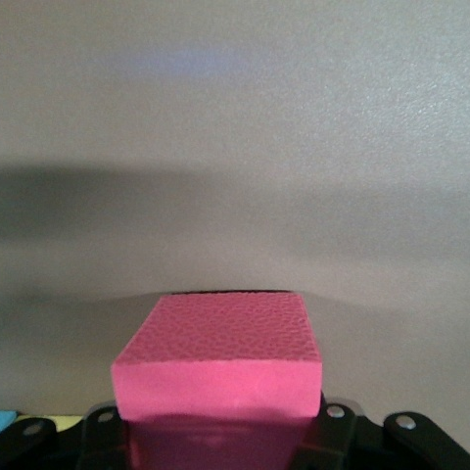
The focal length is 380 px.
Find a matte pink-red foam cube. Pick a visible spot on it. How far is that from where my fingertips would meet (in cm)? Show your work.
Where the fingertips would meet: at (231, 374), depth ≈ 16.4 cm
Matte pink-red foam cube: at (228, 354), depth ≈ 10.6 cm
Forward = object depth - fingertip depth = 10.6 - 16.4 = -5.8 cm
Right of the fingertips ≈ 0.3 cm
Down from the fingertips ≈ -2.7 cm
Straight-line distance = √(forward² + right² + down²) = √((-5.8)² + 0.3² + (-2.7)²) = 6.4 cm
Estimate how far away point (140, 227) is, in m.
0.162
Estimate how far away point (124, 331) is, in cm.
17.3
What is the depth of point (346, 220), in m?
0.162
